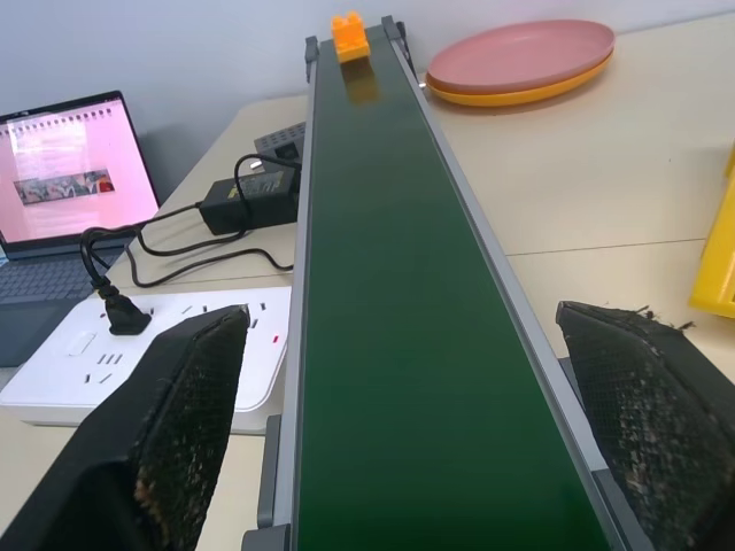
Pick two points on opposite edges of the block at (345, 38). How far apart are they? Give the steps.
Physical span ≈ 3.4 cm
Endpoints: (334, 41), (364, 33)
Apparent span = √((364 − 334)² + (41 − 33)²) = 31 px
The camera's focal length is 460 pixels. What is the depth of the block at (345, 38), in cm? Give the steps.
Depth = focal length × physical span ÷ apparent span = 460 × 3.4 ÷ 31 = 50.5 cm
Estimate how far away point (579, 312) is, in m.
0.092
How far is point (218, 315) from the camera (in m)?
0.090
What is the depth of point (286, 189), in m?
0.396
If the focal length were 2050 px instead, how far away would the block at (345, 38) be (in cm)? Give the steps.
Depth = focal length × physical span ÷ apparent span = 2050 × 3.4 ÷ 31 = 224.8 cm
